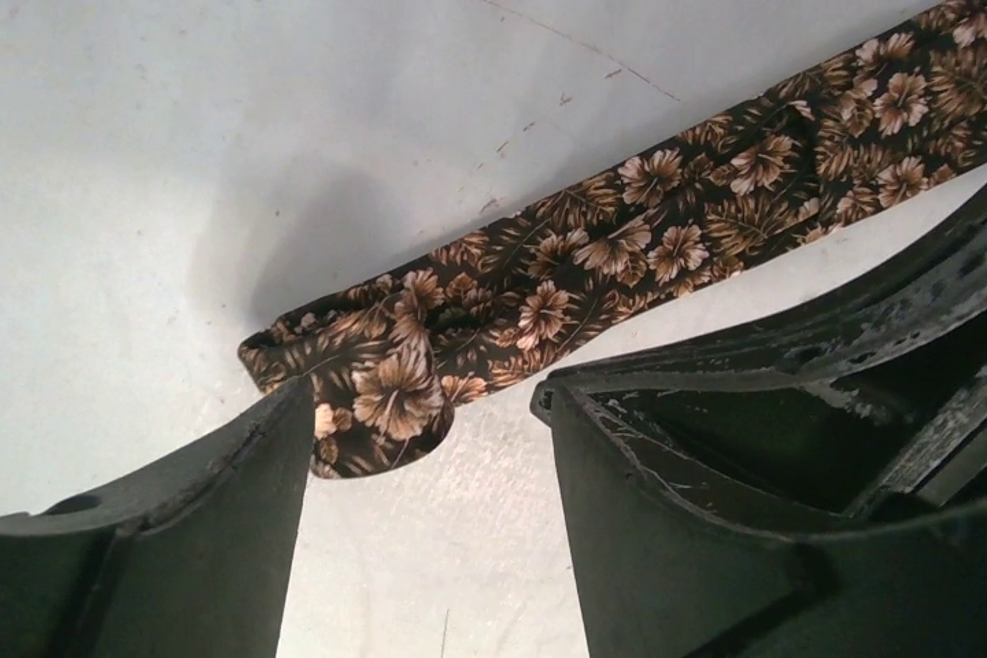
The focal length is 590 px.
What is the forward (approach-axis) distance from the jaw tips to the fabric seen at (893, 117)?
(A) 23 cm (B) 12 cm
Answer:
B
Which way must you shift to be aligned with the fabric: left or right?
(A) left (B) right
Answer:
B
